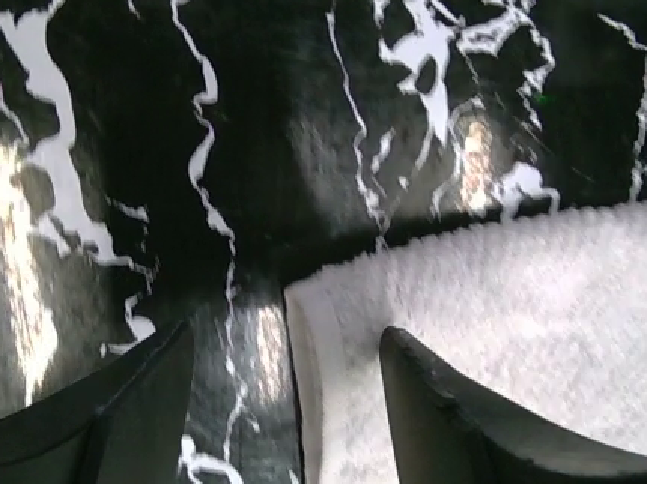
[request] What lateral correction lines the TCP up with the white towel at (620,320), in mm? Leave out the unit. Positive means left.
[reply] -108
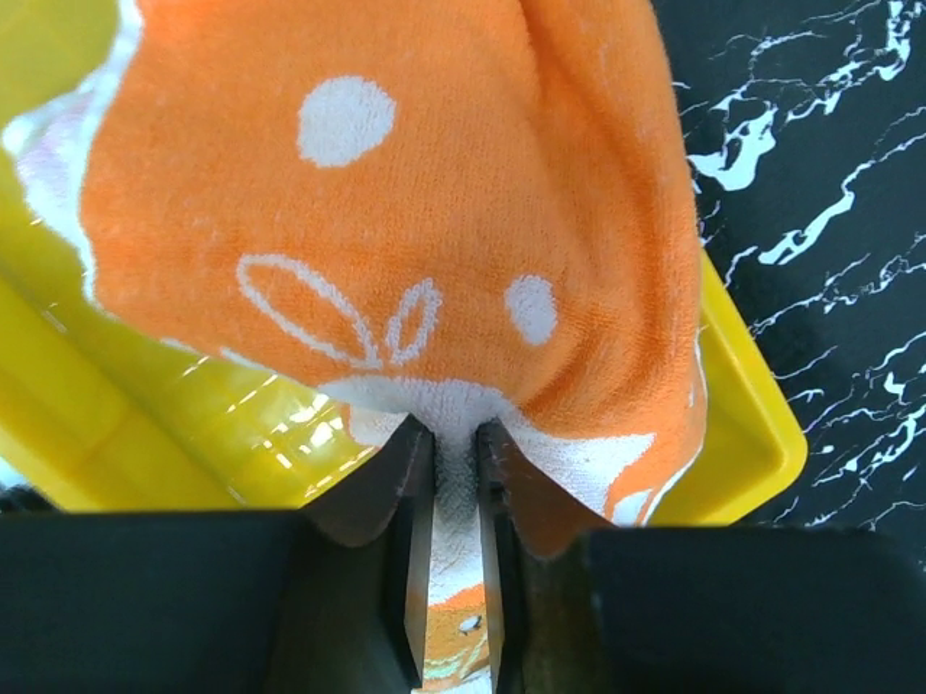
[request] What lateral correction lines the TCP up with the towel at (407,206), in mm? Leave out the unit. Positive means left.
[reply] 11
